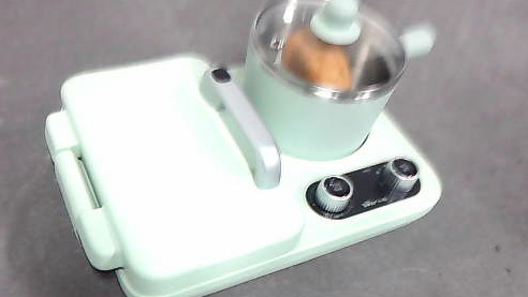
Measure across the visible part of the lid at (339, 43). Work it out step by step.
Actual size ≈ 15.0 cm
Edge pixels: (251, 43), (400, 43)
Size in the image = 400 − 251 = 149 px
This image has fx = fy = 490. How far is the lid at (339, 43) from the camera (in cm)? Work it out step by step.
Depth = focal length × actual size / size in the image = 490 × 15.0 / 149 = 49.3 cm
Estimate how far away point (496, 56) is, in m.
0.754
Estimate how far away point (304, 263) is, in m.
0.503
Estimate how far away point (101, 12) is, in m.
0.704
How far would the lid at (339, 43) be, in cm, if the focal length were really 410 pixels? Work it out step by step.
Depth = focal length × actual size / size in the image = 410 × 15.0 / 149 = 41.3 cm
